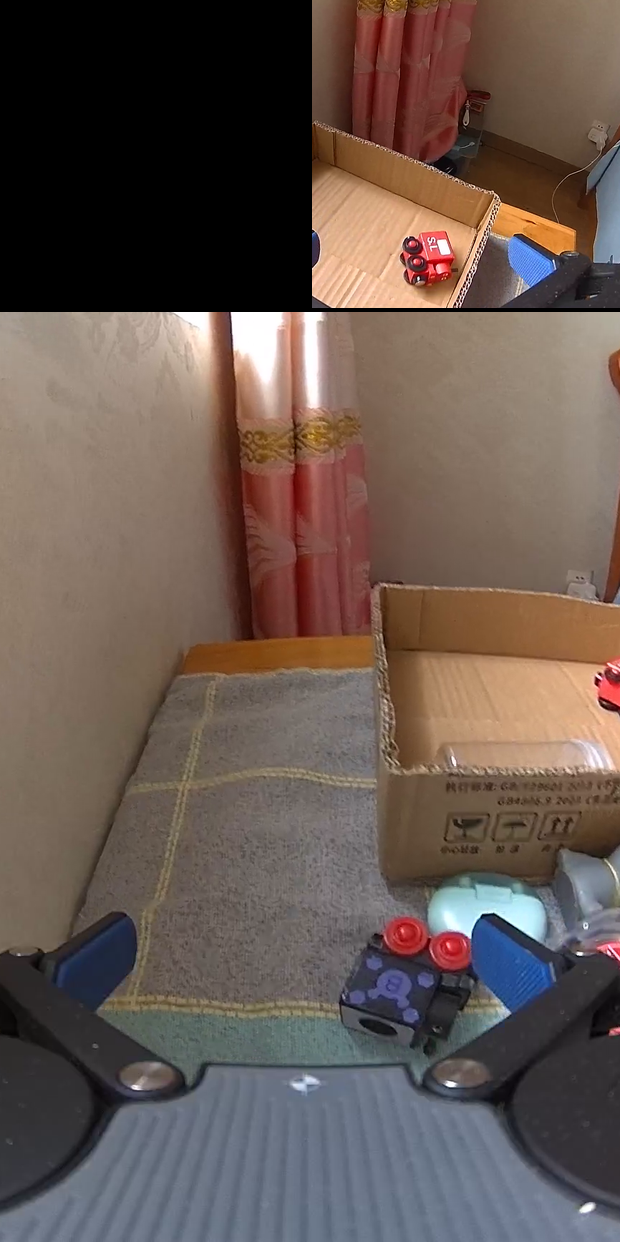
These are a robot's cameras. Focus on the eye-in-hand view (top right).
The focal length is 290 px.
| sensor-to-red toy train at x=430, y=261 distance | 26.7 centimetres |
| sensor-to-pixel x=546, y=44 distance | 113.9 centimetres |
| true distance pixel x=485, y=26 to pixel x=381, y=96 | 69.6 centimetres |
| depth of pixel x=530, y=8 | 107.1 centimetres |
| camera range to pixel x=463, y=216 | 34.5 centimetres |
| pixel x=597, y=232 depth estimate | 96.4 centimetres |
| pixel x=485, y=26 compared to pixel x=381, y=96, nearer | pixel x=381, y=96 |
